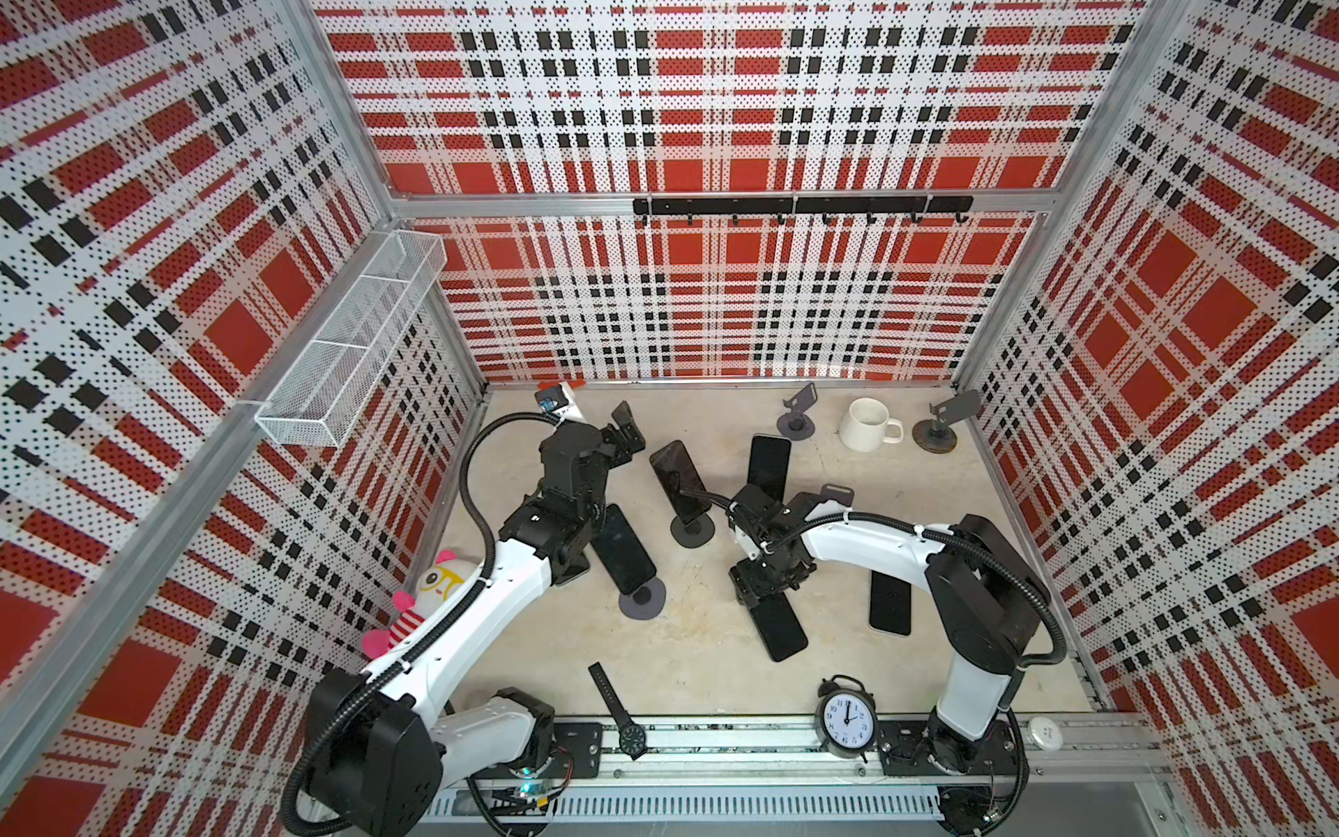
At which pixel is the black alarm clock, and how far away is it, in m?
(845, 716), 0.753 m
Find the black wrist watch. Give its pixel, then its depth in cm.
(632, 737), 75.6 cm
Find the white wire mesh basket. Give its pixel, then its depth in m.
(316, 402), 0.694 m
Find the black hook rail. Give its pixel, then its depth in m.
(914, 206), 0.897 m
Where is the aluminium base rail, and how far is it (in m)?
(594, 770), 0.731 m
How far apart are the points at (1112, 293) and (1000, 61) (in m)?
0.399
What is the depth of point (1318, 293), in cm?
55.1
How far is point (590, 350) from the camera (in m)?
1.217
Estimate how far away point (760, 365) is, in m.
1.269
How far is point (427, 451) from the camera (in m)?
1.061
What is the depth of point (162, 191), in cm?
54.3
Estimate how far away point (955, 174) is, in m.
0.893
